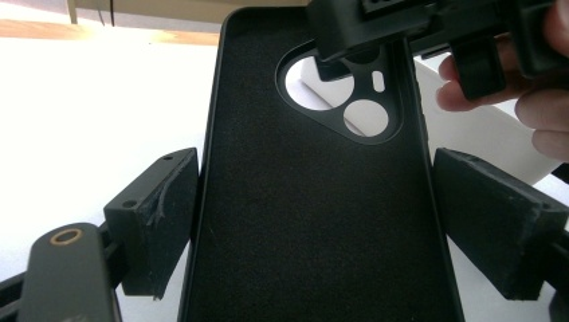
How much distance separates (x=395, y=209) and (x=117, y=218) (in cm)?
7.2

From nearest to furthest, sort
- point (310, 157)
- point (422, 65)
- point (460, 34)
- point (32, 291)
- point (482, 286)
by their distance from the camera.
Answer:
point (32, 291)
point (310, 157)
point (460, 34)
point (482, 286)
point (422, 65)

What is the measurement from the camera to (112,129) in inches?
8.82

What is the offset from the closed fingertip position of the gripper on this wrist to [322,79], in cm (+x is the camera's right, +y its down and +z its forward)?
(1.0, -4.4, 4.0)

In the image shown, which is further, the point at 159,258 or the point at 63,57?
the point at 63,57

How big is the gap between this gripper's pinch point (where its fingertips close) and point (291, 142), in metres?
0.02

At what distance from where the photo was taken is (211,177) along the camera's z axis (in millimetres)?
90

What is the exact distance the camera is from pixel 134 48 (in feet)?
1.09

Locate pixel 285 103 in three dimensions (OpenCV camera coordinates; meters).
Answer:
(0.000, -0.020, 0.102)

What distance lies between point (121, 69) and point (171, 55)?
6.9 cm

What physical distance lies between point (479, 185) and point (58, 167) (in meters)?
0.22

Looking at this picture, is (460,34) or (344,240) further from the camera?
(460,34)

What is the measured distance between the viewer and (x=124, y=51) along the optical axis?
1.057ft

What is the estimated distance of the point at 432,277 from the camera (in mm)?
78

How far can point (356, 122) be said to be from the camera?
12.60 inches

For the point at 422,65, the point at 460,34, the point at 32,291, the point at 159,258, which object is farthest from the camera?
the point at 422,65

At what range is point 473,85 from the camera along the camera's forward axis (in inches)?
6.37

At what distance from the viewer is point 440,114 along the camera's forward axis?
0.25 meters

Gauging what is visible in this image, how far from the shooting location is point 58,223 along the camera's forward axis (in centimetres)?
15.8

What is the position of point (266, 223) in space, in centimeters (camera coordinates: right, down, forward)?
(-0.5, 1.8, 8.5)

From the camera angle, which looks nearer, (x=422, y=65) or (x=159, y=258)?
(x=159, y=258)

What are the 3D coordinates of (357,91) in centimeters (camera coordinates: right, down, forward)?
(2.7, -2.6, 10.8)

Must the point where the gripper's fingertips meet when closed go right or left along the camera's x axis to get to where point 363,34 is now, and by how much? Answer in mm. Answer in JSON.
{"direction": "right", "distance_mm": 17}

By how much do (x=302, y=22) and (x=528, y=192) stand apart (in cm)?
9.6

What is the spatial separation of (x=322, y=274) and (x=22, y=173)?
195 millimetres

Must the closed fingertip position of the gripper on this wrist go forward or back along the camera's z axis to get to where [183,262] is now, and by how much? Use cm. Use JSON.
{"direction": "forward", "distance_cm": 4.8}
